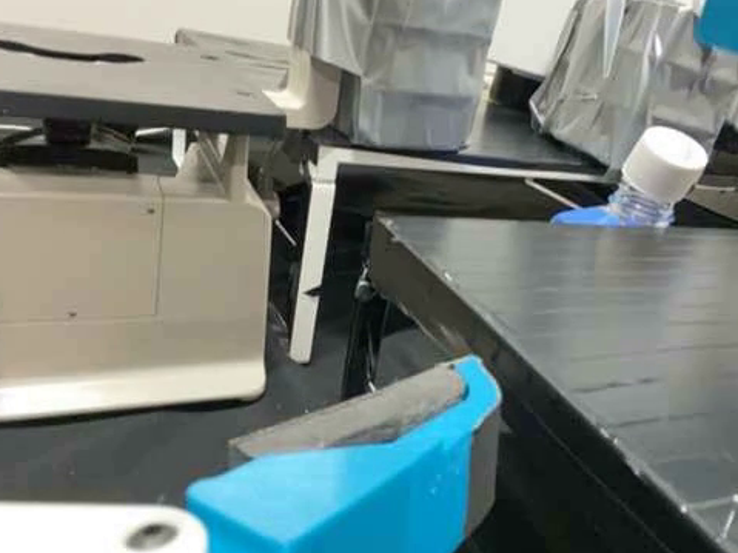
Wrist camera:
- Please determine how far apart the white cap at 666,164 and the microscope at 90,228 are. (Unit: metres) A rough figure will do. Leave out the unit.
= 0.31
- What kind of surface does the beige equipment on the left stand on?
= A black tabletop
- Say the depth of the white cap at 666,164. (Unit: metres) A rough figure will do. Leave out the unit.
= 0.36
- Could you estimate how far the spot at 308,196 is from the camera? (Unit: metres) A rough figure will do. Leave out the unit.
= 0.43
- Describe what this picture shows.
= A blue and grey gripper finger reaches over a black surface, with beige equipment topped by a dark plate on the left, a bottle behind a black platform on the right, and objects under shiny grey covers in the background.
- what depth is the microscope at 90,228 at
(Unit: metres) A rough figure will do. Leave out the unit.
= 0.37
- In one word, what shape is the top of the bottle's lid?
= Round
